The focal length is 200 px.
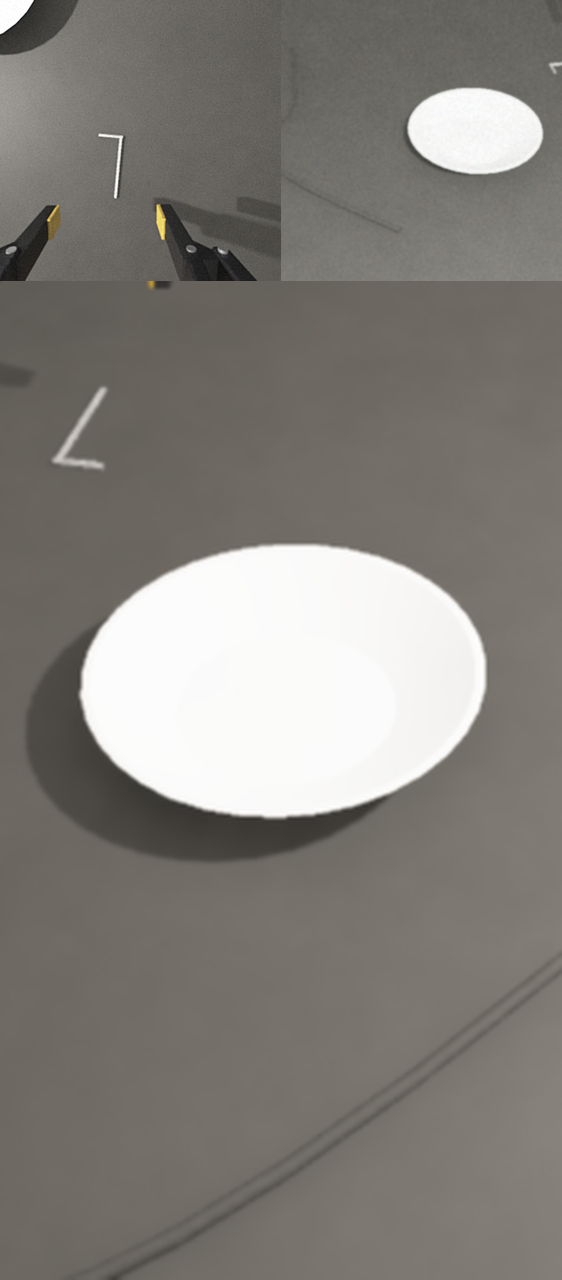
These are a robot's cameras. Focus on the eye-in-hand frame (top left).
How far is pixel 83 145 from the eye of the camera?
20.9cm

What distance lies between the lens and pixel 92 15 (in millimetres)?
195

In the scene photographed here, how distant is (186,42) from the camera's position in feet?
0.682

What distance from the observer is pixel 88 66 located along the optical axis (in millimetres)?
200

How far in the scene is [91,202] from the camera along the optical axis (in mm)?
218

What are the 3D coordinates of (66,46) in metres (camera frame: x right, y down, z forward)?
(-0.075, -0.094, 0.195)

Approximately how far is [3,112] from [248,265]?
323mm

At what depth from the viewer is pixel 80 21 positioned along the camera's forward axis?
194 millimetres

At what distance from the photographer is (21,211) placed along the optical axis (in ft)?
0.692

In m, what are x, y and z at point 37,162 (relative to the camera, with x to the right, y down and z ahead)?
(-0.111, 0.023, 0.206)

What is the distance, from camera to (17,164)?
204mm

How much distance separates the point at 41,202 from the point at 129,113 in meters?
0.138

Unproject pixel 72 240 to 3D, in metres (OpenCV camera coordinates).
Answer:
(-0.078, 0.113, 0.221)

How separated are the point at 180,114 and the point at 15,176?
0.188 m

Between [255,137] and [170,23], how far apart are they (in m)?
0.149

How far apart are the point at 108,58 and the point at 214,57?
0.109m

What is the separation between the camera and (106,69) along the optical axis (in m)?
0.202
